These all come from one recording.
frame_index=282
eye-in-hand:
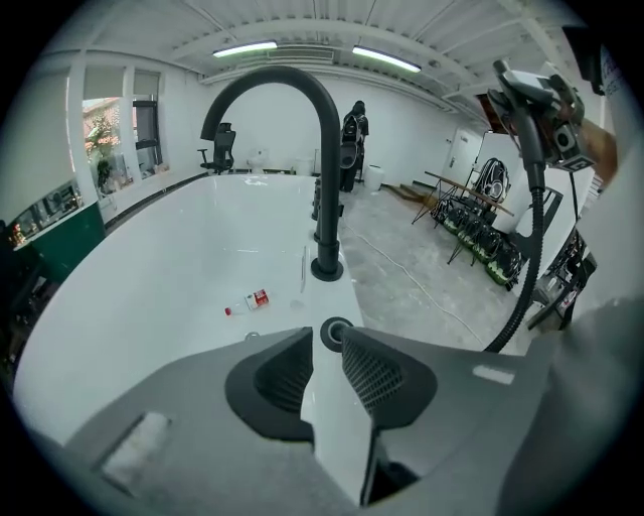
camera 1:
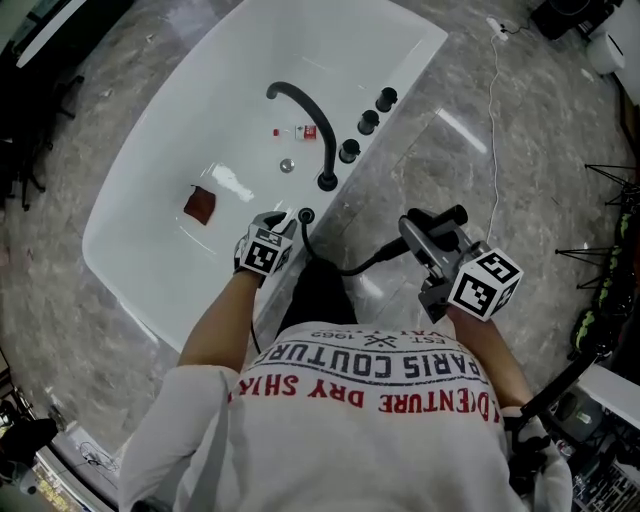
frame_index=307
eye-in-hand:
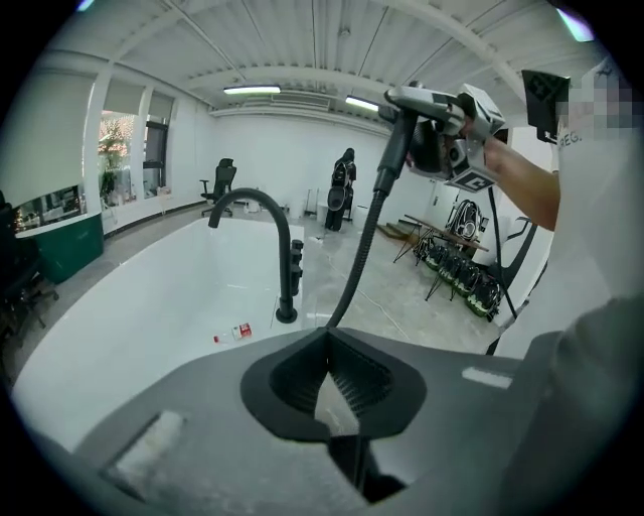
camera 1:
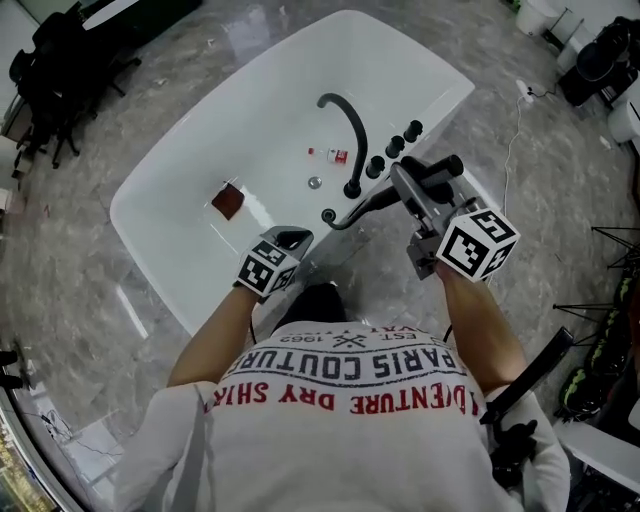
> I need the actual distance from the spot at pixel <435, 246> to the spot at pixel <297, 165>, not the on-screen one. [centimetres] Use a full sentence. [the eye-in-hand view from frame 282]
A straight line from the spot at pixel <435, 246> to the spot at pixel <297, 165> would be 298 centimeters long.
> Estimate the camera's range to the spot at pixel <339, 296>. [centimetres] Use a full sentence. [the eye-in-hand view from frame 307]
The distance between the camera and the spot at pixel <339, 296> comes out to 133 centimeters.
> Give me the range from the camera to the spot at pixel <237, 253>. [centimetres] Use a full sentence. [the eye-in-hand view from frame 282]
The camera sees the spot at pixel <237, 253> at a depth of 86 centimeters.
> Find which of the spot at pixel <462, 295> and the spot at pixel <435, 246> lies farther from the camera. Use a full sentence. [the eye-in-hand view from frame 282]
Comparing the spot at pixel <435, 246> and the spot at pixel <462, 295>, the more distant object is the spot at pixel <435, 246>.
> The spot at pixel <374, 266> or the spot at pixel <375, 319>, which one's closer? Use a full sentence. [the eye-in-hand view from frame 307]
In the depth comparison of the spot at pixel <375, 319> and the spot at pixel <374, 266>, the closer one is the spot at pixel <375, 319>.
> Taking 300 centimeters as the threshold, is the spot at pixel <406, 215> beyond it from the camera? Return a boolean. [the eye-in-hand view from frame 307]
False
